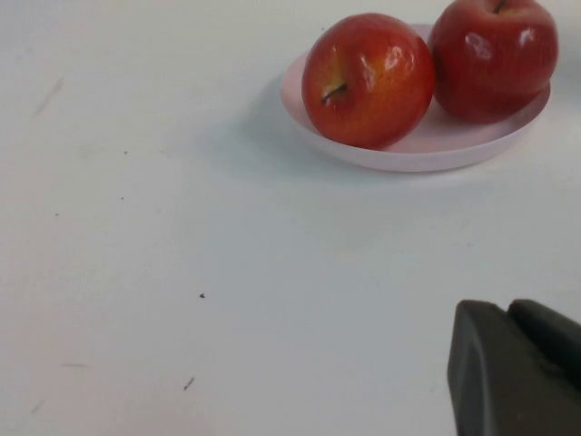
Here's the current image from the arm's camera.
d(the surface at (440, 102), the pink plate at (427, 153)): 5.2 centimeters
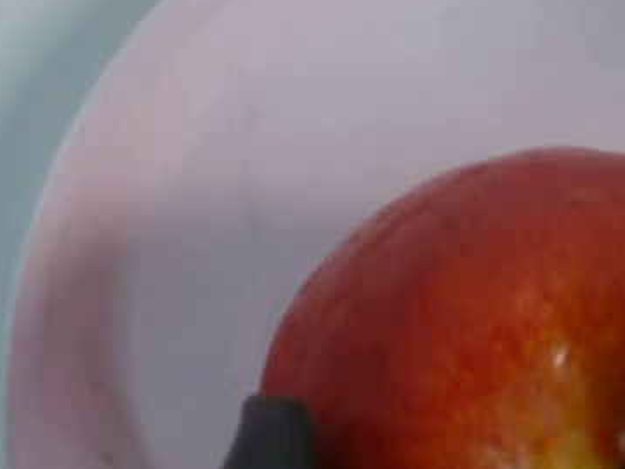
d(the pink plate at (202, 172), the apple at (551, 365)): 10.8 centimeters
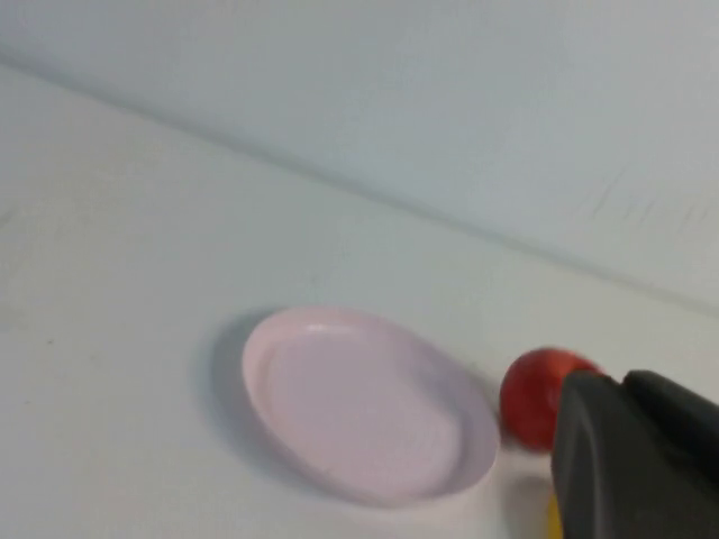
d(the pink plate at (365, 405), the apple at (538, 395)): 12.7 centimeters
